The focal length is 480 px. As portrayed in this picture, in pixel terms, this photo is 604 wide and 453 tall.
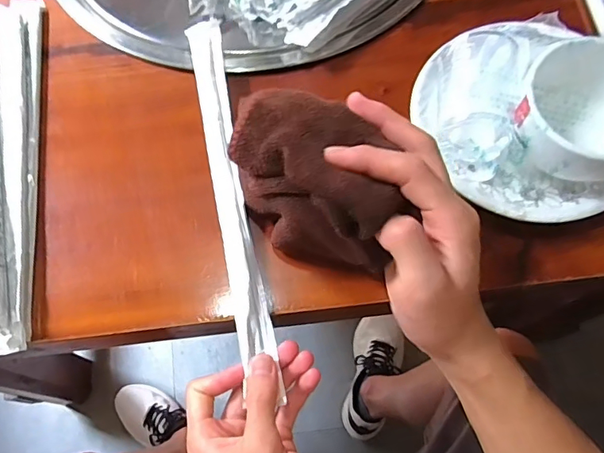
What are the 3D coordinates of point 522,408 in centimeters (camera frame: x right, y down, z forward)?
(12.6, 10.6, 27.4)

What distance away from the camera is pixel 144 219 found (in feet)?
1.168

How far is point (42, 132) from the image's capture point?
0.377 m

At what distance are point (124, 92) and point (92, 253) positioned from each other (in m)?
0.139

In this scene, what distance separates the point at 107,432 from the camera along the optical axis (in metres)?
0.945

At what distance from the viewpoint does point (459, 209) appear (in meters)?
0.269

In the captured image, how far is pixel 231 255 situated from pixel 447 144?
0.168 metres

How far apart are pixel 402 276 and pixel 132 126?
25.2cm

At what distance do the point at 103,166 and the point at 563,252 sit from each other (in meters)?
0.340

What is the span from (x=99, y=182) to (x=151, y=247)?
6.9cm

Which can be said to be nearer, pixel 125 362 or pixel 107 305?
pixel 107 305

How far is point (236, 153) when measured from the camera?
1.020 ft

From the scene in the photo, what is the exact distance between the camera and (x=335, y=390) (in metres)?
0.945

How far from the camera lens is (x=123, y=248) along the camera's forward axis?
1.129 feet

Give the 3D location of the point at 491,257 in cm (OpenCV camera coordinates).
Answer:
(13.1, 2.4, 34.6)

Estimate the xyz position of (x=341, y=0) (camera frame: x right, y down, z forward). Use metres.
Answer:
(0.028, -0.173, 0.409)

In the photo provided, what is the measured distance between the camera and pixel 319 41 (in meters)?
0.403

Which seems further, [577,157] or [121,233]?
[121,233]

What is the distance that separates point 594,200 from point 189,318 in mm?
286

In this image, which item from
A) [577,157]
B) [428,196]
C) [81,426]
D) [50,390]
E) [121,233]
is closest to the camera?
[428,196]

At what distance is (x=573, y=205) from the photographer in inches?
13.66

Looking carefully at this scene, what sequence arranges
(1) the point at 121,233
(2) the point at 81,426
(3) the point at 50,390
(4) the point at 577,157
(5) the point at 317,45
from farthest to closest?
(2) the point at 81,426, (3) the point at 50,390, (5) the point at 317,45, (1) the point at 121,233, (4) the point at 577,157

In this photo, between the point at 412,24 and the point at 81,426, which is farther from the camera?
the point at 81,426
